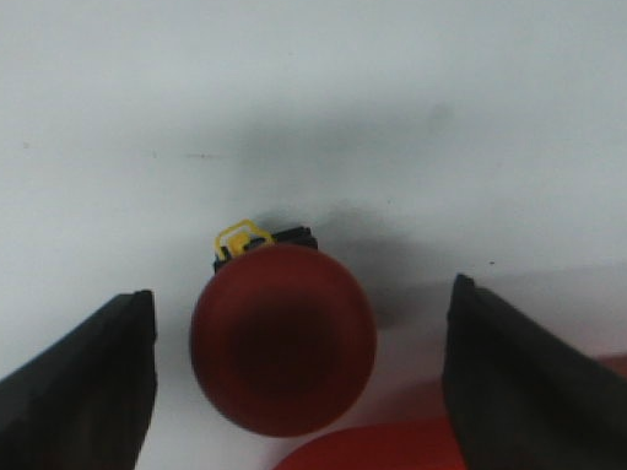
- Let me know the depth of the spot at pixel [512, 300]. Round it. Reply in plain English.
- The camera sees the spot at pixel [512, 300] at a depth of 20 centimetres.
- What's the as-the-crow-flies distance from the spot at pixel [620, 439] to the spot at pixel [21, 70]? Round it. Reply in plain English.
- Between the spot at pixel [620, 439] and the spot at pixel [21, 70], the distance is 19 centimetres.
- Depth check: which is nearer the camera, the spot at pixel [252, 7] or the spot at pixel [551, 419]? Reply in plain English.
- Of the spot at pixel [252, 7] and the spot at pixel [551, 419], the lower depth value goes to the spot at pixel [551, 419].
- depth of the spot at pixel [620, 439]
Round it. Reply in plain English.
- The spot at pixel [620, 439] appears at a camera distance of 7 centimetres.
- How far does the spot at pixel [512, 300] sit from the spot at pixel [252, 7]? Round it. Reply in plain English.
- From the spot at pixel [252, 7] to the spot at pixel [512, 300] it is 13 centimetres.
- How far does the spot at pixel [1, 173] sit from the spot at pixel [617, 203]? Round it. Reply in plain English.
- The vector from the spot at pixel [617, 203] to the spot at pixel [1, 173] has a length of 20 centimetres.
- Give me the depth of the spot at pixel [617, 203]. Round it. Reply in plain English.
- Looking through the camera, the spot at pixel [617, 203] is about 20 centimetres away.
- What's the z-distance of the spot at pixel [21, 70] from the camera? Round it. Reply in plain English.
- The depth at the spot at pixel [21, 70] is 19 centimetres.
